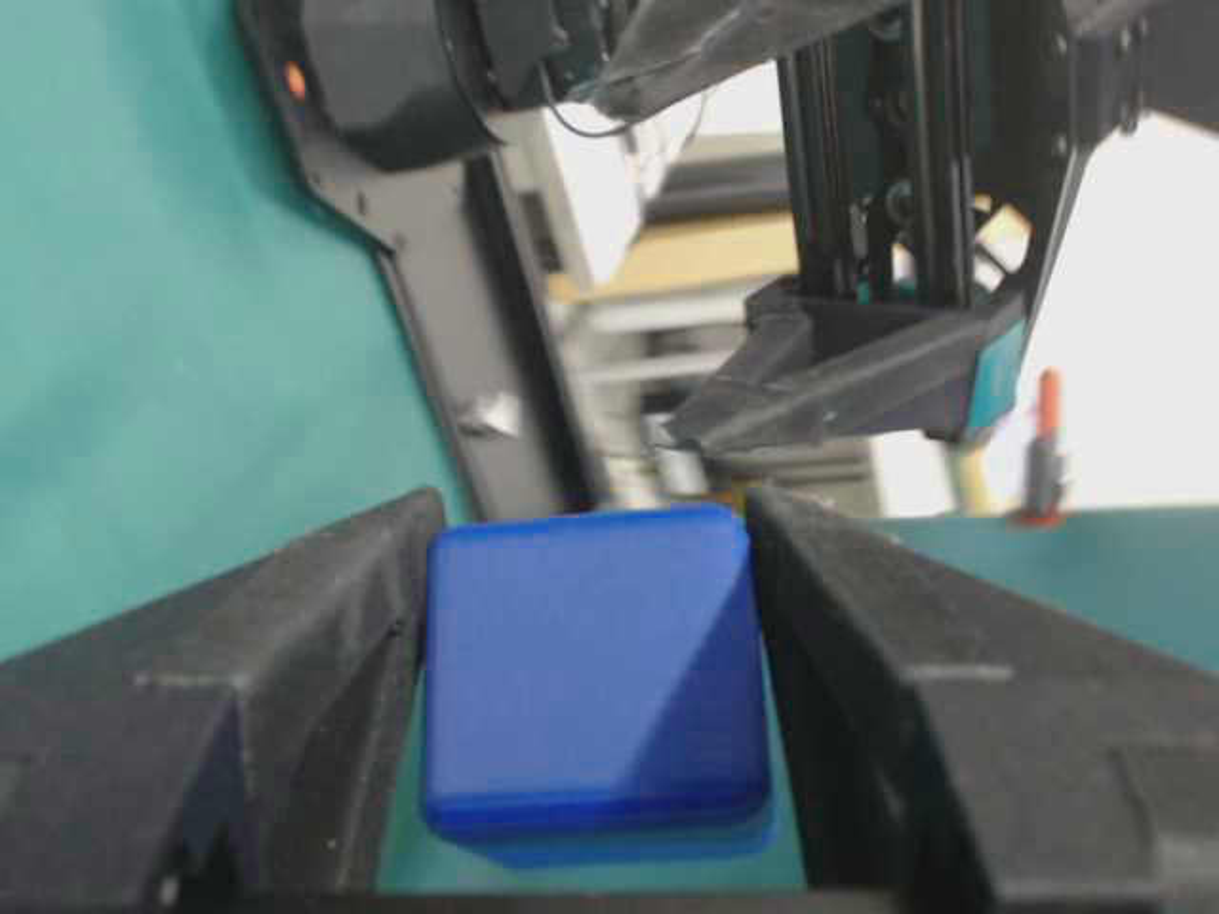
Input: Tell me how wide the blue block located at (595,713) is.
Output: ~3.7 cm.
